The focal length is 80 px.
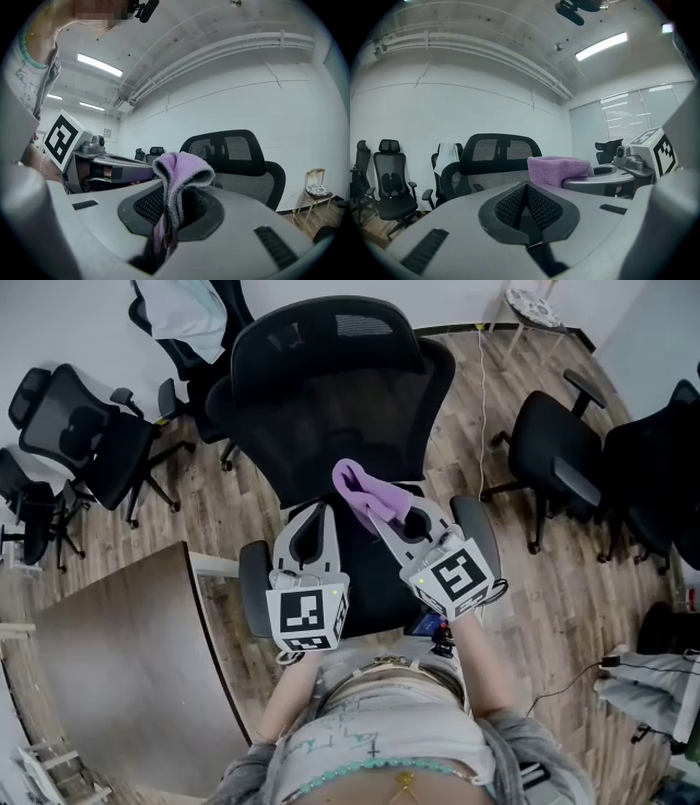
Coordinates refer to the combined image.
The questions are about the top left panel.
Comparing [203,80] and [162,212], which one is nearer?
[162,212]

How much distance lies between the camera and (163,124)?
211.0cm

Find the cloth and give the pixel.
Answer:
[180, 170]

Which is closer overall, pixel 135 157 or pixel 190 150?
pixel 190 150

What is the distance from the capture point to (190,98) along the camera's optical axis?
1.719 metres

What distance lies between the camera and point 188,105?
1.715m

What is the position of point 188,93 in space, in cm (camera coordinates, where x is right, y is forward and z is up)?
(30.5, 176.6, 103.0)

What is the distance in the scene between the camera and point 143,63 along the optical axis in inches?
76.09

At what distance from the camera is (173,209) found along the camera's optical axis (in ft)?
0.245

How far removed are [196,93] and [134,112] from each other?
2930mm

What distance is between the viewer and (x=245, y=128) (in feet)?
3.329

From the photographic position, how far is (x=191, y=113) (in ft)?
5.356

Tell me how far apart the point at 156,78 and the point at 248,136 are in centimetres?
218.2

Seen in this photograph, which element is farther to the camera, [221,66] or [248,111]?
[221,66]

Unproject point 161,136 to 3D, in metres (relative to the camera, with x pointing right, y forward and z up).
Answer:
(-0.341, 2.074, 0.052)

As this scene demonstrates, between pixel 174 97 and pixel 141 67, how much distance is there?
5.227ft

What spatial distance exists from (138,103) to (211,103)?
3.177 m

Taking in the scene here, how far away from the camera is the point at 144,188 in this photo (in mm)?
69
